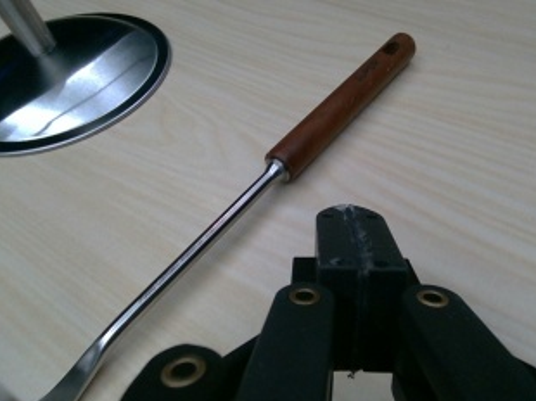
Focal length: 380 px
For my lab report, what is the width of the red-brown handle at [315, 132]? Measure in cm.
Something like 1.7 cm.

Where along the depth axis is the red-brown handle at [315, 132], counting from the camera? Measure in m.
It's 0.182 m away.

